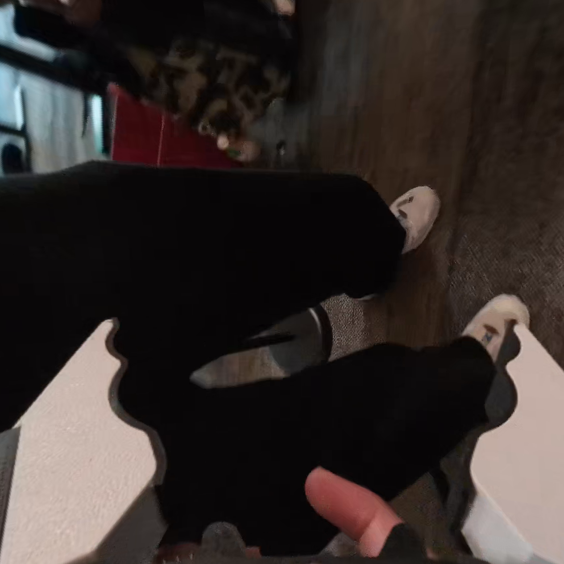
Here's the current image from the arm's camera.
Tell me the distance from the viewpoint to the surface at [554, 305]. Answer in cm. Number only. 61.2
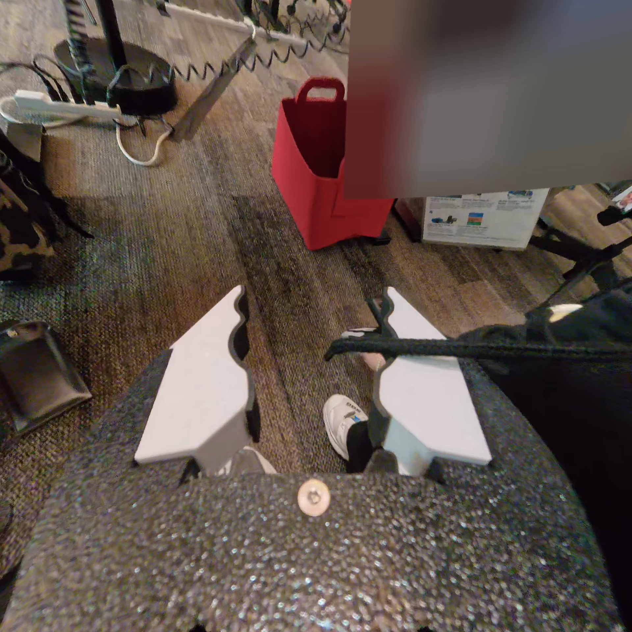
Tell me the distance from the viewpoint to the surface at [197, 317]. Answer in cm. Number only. 67.2
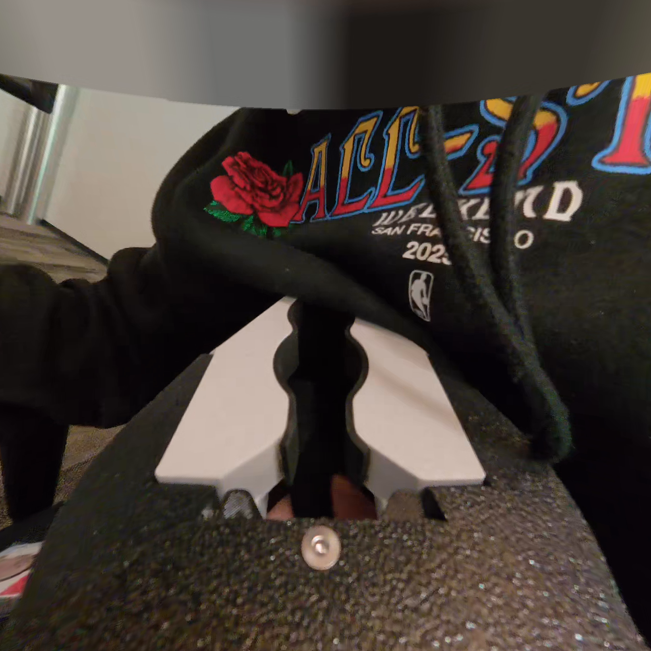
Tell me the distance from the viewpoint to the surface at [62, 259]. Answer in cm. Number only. 242.8
